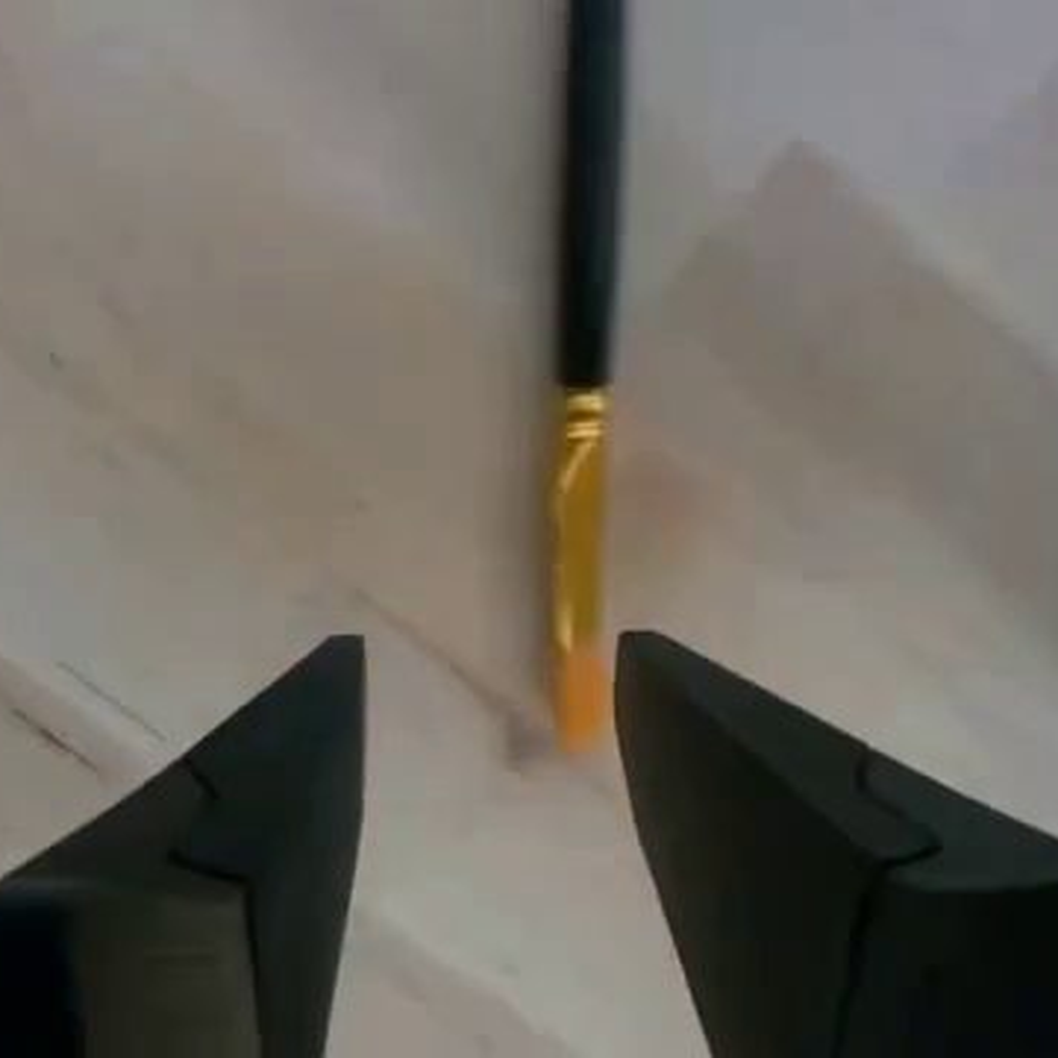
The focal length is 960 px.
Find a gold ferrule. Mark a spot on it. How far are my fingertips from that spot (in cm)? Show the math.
Where the fingertips would meet: at (513, 687), depth: about 10.9 cm
Gold ferrule: at (586, 401), depth: about 13.2 cm
Ahead = object depth - fingertip depth = 13.2 - 10.9 = 2.3 cm
Right of the fingertips: about 1.2 cm
Down from the fingertips: about -3.6 cm
Straight-line distance = sqrt(ahead^2 + right^2 + down^2) = sqrt(2.3^2 + 1.2^2 + (-3.6)^2) = 4.4 cm
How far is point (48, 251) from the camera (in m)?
0.13
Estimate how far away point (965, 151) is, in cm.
12.3
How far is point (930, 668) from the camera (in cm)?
14.5
